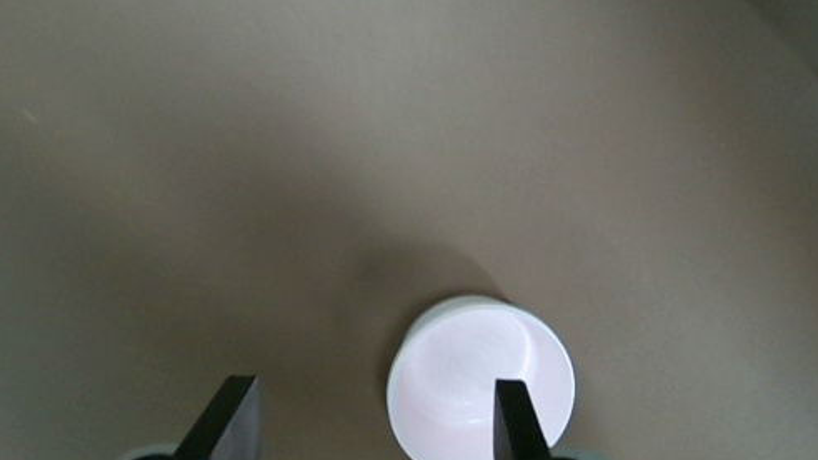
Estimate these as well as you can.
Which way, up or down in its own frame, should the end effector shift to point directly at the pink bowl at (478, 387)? Down
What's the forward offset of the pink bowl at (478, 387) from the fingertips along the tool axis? Around 267 mm
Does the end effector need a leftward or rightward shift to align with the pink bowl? Right
